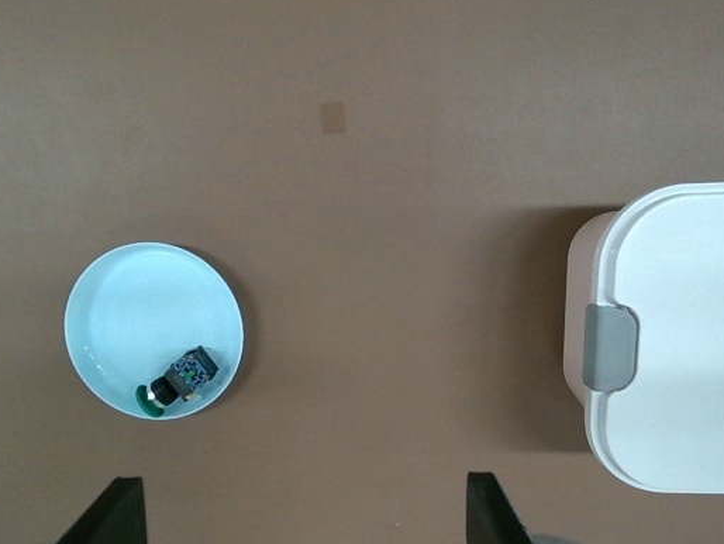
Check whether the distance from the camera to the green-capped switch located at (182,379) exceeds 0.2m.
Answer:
yes
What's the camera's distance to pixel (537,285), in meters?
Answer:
0.552
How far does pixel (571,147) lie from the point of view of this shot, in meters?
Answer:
0.535
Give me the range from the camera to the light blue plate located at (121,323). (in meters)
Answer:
0.561
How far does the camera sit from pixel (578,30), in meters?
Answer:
0.522
